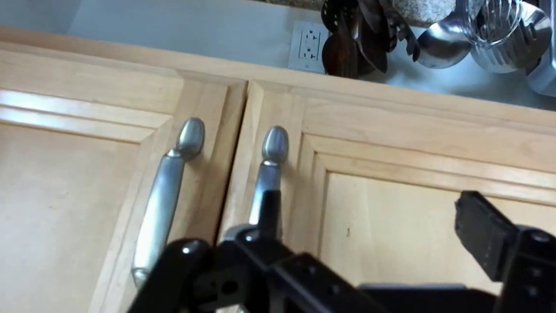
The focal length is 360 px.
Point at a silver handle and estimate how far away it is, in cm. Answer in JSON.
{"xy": [166, 184], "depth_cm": 18.4}
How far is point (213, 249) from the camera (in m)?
0.116
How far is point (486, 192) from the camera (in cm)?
23.2
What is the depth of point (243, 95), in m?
0.238
